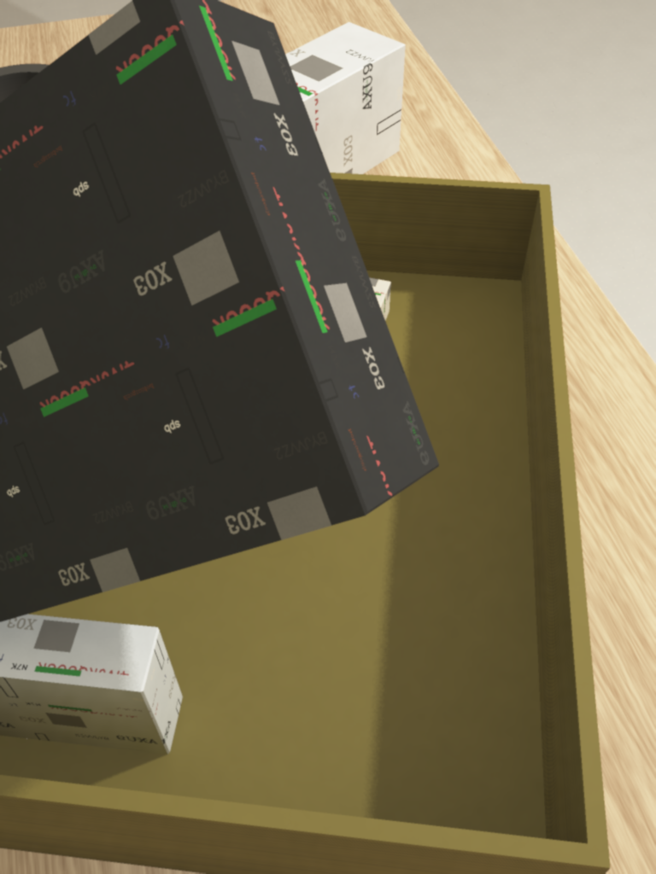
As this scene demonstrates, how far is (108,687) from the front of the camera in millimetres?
335

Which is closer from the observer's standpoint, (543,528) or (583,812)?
(583,812)

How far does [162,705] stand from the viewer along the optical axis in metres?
0.367

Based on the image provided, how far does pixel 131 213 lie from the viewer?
0.257m

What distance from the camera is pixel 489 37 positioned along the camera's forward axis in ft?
7.655

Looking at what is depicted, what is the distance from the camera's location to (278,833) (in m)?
0.302

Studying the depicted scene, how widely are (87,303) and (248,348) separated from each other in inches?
2.37

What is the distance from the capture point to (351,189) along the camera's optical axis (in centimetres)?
55.7

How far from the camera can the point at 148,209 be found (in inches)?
10.00

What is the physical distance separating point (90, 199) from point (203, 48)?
0.184 ft

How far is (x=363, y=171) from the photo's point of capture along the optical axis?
68.5cm

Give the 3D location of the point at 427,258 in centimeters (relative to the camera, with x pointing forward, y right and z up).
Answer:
(59.1, 6.8, 12.2)

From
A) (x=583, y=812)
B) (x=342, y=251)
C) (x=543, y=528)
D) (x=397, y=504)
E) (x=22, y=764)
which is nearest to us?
(x=342, y=251)

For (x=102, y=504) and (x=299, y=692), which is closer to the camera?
(x=102, y=504)

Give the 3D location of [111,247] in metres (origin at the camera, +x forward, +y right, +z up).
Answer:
(0.263, -0.066, 0.058)

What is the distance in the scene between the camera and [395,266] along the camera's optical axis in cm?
60.0

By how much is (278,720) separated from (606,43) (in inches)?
93.30

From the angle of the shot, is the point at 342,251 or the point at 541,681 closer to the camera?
the point at 342,251

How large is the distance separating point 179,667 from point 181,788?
57 millimetres

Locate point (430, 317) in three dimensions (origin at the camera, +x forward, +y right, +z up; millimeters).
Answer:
(573, 68, 79)

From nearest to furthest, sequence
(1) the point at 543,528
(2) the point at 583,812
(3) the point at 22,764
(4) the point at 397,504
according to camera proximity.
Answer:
(2) the point at 583,812
(3) the point at 22,764
(1) the point at 543,528
(4) the point at 397,504

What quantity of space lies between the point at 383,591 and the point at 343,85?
371 millimetres

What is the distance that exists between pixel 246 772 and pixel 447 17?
2.449 meters
